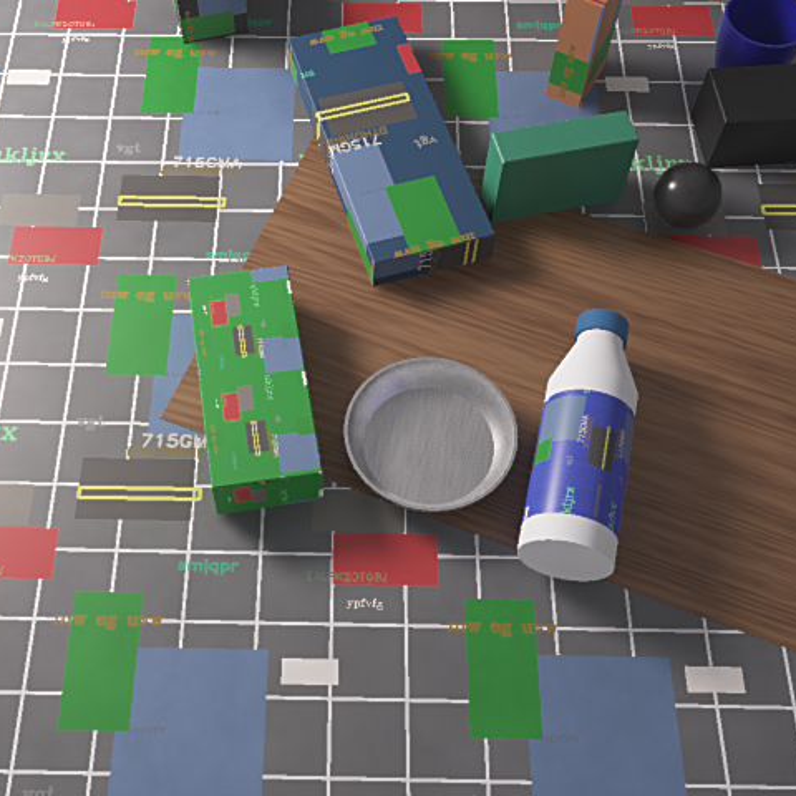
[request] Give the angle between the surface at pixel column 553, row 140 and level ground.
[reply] roughly 0°
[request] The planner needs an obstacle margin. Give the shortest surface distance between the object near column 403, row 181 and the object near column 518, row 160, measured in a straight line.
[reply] roughly 1.0 cm
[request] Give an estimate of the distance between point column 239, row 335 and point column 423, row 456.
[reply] roughly 12.6 cm
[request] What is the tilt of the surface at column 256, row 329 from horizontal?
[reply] roughly 0°
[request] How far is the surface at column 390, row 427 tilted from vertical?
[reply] roughly 90°
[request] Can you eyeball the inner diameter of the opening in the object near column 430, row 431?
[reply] roughly 9.4 cm
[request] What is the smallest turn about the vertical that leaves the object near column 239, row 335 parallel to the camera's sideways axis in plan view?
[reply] roughly 79°
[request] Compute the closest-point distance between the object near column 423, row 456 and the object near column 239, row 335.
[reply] roughly 1.6 cm
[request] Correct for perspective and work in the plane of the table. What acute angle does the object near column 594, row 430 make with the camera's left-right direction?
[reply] roughly 78°
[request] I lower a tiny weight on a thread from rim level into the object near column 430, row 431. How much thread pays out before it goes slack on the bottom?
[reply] roughly 1.7 cm
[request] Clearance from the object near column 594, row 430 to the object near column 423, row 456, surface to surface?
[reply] roughly 1.0 cm
